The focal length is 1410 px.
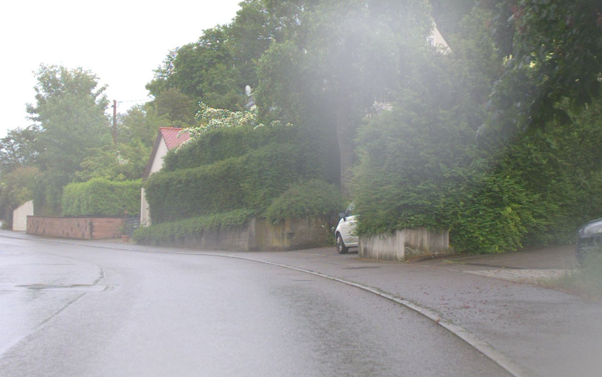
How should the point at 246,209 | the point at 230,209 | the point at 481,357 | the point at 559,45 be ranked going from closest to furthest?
the point at 481,357 → the point at 559,45 → the point at 246,209 → the point at 230,209

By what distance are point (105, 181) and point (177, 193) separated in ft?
60.1

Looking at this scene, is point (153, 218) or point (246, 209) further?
point (153, 218)

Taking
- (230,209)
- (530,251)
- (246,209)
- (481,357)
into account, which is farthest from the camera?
(230,209)

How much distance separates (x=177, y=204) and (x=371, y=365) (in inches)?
2033

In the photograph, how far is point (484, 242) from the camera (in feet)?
99.7

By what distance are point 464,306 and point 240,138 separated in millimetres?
41077

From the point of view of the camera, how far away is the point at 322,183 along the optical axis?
46.6 metres

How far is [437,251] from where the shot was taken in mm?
30036

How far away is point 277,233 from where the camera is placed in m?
48.2

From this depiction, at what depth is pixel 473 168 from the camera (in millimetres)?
30208

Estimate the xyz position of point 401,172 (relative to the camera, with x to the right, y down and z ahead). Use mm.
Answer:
(2208, -356, 30830)

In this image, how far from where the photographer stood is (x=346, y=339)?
40.8ft

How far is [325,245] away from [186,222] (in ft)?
47.1

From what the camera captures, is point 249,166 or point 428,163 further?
point 249,166

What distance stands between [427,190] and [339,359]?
18981 mm

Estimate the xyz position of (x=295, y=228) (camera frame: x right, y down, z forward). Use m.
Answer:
(-0.18, 1.31, 46.15)

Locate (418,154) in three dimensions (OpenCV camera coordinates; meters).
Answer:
(2.50, -0.72, 30.00)

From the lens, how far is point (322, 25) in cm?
4613

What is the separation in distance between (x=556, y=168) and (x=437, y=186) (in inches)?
123

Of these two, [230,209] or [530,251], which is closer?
[530,251]

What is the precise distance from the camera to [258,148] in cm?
5422

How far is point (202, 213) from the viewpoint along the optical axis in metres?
58.3
